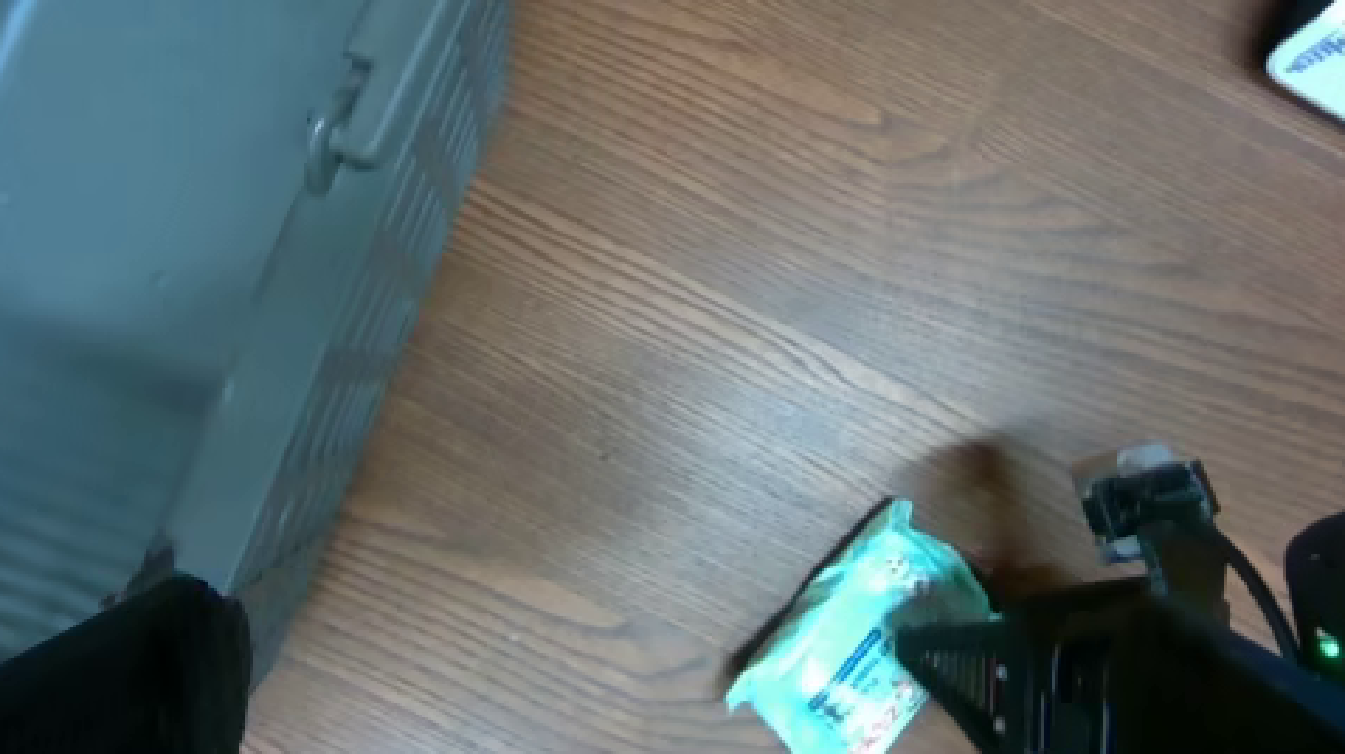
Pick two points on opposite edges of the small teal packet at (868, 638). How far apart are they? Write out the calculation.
True span ≈ 11.7 cm
Edge pixels: (787, 745), (941, 544)
Span in pixels = √((941 - 787)² + (745 - 544)²) = 253 px
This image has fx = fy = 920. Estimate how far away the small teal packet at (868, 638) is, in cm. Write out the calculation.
Depth = focal length · true span / span in pixels = 920 · 11.7 / 253 = 42.5 cm
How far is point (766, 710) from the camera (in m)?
0.418
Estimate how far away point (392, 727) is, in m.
0.426
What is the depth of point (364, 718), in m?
0.425
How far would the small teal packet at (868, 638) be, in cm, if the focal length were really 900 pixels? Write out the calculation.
Depth = focal length · true span / span in pixels = 900 · 11.7 / 253 = 41.6 cm
